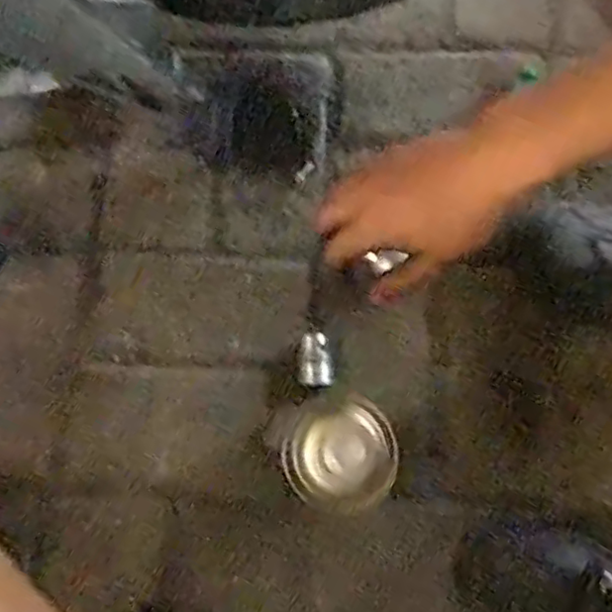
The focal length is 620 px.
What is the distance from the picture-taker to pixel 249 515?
532 mm

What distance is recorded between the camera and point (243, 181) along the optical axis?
0.580 m

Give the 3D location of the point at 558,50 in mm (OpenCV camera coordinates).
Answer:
(253, -259, 633)

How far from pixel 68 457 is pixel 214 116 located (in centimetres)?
33.8

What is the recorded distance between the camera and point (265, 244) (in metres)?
0.574

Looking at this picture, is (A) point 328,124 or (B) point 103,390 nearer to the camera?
(B) point 103,390

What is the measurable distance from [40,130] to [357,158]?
306mm

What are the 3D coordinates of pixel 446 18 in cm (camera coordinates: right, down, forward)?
(14.2, -29.5, 63.5)

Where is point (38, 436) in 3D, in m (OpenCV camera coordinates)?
(-0.229, 0.111, 0.519)

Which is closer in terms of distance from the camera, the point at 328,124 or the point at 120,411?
the point at 120,411

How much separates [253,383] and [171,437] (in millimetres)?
85

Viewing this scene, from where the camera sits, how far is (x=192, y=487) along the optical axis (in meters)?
0.534

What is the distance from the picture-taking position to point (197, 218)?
0.574m

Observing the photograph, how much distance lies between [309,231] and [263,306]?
8.2 cm

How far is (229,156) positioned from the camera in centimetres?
58.2

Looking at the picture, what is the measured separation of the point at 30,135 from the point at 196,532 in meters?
0.397

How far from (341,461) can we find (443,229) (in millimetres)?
136

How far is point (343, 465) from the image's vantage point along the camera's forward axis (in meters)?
0.320

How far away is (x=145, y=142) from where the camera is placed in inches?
22.75

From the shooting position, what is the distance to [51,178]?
57.4 cm
